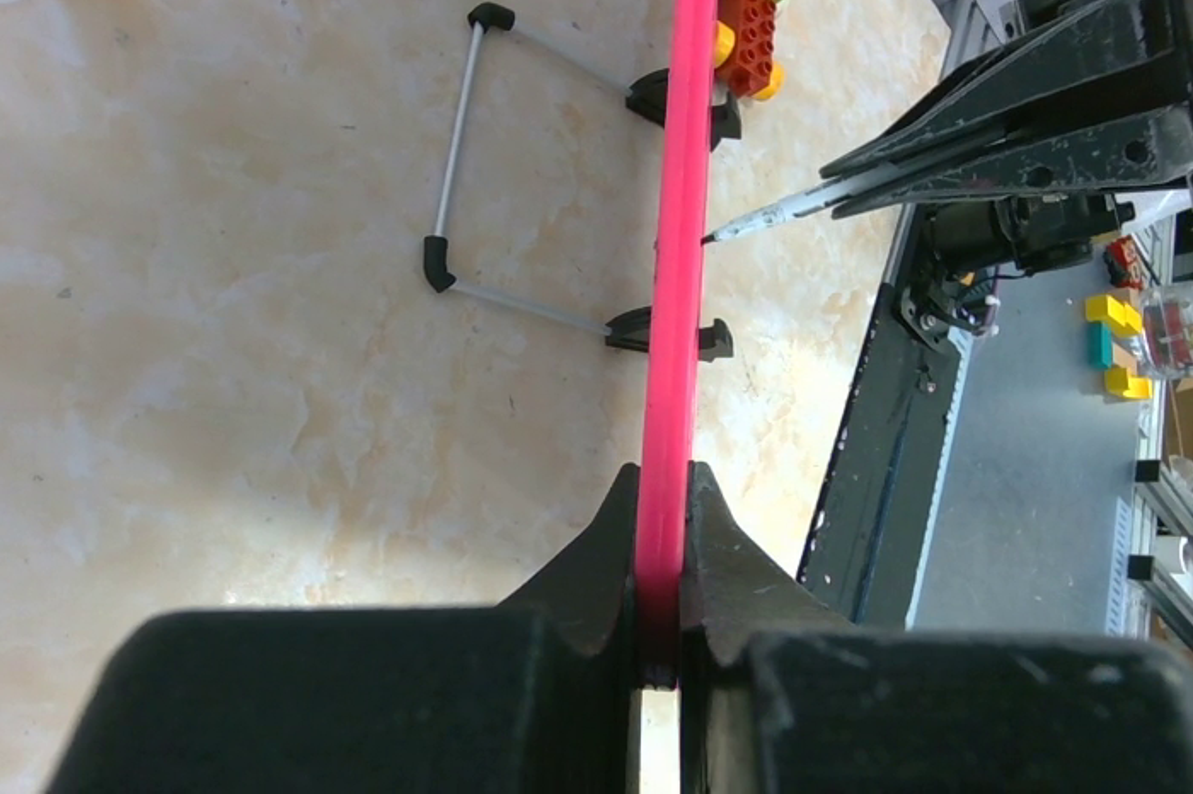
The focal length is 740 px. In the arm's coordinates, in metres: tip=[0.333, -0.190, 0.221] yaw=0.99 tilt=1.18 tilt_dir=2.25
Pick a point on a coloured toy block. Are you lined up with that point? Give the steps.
Coloured toy block: at (754, 14)
Going straight down, the gripper lands at: (369, 512)
Offset right in the picture ≈ 0.208 m
Offset up in the picture ≈ 0.326 m
Picture right, in the arm's axes = (cos(yaw), sin(yaw)) = (cos(0.99), sin(0.99)) = (0.549, 0.836)
Picture up, in the arm's axes = (-sin(yaw), cos(yaw)) = (-0.836, 0.549)
Move = offset right * picture right + offset up * picture up = 0.208 * (0.549, 0.836) + 0.326 * (-0.836, 0.549) = (-0.158, 0.353) m
Target = tip + move = (0.333, -0.190) + (-0.158, 0.353) = (0.175, 0.163) m
Distance to move = sqrt((-0.158)^2 + 0.353^2) = 0.387 m
Lined up (within 0.02 m)? 0.387 >= 0.02, so no
